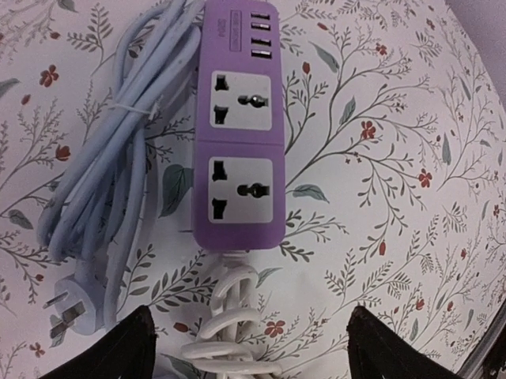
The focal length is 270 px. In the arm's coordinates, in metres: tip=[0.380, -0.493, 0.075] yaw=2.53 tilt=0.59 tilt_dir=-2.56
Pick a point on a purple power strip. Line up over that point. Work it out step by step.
Purple power strip: at (239, 130)
Going straight down, the gripper lands at: (230, 292)
Gap right in the picture ≈ 0.003 m
Gap up in the picture ≈ 0.086 m
Picture right, in the arm's axes = (cos(yaw), sin(yaw)) = (cos(2.53), sin(2.53)) = (-0.819, 0.574)
Picture up, in the arm's axes = (-sin(yaw), cos(yaw)) = (-0.574, -0.819)
Move = gap right · picture right + gap up · picture up = 0.003 · (-0.819, 0.574) + 0.086 · (-0.574, -0.819) = (-0.052, -0.069) m
Goal = tip + move = (0.380, -0.493) + (-0.052, -0.069) = (0.328, -0.562) m
Length of the move = √((-0.052)² + (-0.069)²) = 0.086 m
Lined up to begin with (within 0.02 m)? 0.086 ≥ 0.02, so no
